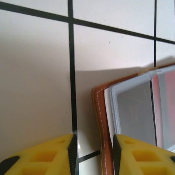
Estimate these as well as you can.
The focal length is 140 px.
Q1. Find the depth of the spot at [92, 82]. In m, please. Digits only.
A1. 0.110

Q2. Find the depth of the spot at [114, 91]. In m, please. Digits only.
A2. 0.103

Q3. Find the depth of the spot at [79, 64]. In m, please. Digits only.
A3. 0.103

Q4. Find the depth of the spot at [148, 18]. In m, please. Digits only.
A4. 0.143

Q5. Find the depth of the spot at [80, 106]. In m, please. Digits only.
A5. 0.105

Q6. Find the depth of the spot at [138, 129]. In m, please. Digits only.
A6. 0.122

